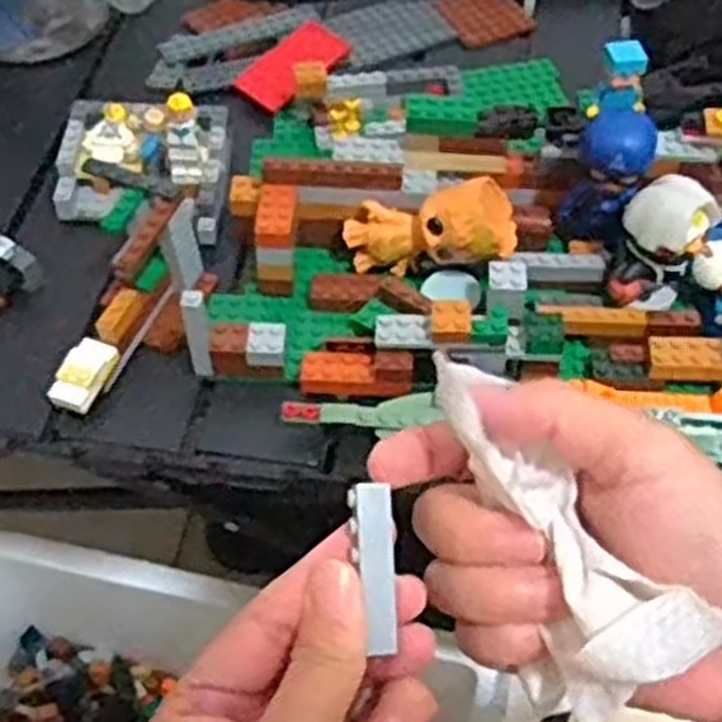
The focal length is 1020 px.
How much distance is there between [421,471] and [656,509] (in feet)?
0.235

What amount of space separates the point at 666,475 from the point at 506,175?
24.1cm

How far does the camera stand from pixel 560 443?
0.291 m

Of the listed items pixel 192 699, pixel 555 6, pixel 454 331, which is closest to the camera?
pixel 192 699

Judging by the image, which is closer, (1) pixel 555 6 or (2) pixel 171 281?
(2) pixel 171 281

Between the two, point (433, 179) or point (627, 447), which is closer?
point (627, 447)

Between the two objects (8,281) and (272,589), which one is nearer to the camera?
(272,589)

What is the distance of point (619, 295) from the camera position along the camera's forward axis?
45.9 cm

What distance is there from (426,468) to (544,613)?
0.185 ft

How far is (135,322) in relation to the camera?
0.462 metres

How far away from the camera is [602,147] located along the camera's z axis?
440 mm

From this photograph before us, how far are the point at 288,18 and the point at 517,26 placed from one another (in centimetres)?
13.9

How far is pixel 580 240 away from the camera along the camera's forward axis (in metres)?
0.481

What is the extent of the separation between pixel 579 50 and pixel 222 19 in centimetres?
22.3

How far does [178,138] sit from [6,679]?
0.520 m

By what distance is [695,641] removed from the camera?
0.251 metres

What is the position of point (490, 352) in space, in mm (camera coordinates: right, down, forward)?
(56, -3, 435)

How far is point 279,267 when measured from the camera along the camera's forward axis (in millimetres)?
473

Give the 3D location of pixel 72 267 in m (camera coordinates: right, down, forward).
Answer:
(-0.140, -0.045, 0.507)

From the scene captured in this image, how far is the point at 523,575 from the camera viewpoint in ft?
0.960

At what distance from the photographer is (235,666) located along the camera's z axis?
0.923ft

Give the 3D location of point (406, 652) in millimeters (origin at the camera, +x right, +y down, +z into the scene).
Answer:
(13, 82, 281)

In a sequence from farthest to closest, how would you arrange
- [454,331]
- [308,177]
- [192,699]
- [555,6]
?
1. [555,6]
2. [308,177]
3. [454,331]
4. [192,699]
